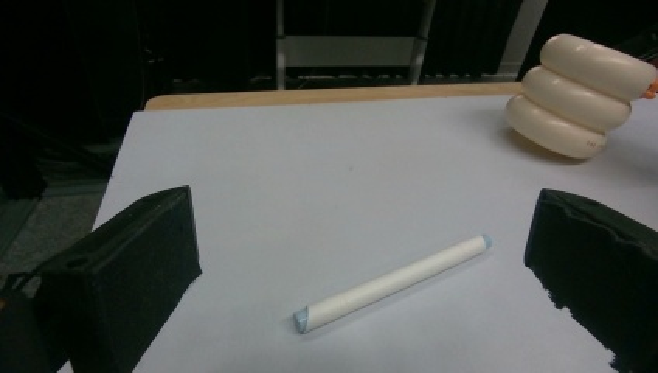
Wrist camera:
Measured in 3D, the distance from the spot at (429, 50) to the tabletop seen at (311, 163) is 7 feet.
The estimated depth of the spot at (429, 50) from the camera is 7 feet.
Of the two, the white marker seen at (393, 285) and the cream ribbed cup seen at (579, 95), the farther is the cream ribbed cup.
